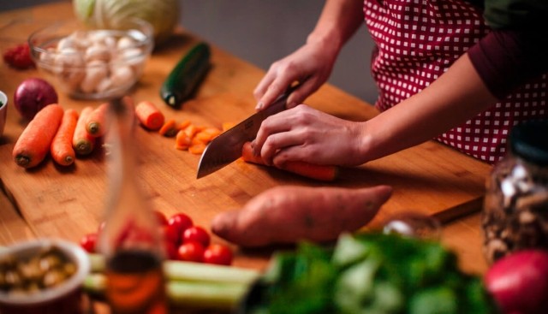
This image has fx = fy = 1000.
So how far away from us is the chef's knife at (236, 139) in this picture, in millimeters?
It's 1355 mm away.
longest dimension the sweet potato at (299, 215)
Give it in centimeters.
I'd say 20.9 cm.
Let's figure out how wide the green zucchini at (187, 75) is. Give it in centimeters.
I'd estimate 4.7 cm.
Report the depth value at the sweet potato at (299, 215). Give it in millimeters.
1168 mm or so.
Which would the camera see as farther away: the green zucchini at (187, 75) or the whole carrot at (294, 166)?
The farther one is the green zucchini.
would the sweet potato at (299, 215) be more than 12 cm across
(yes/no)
no
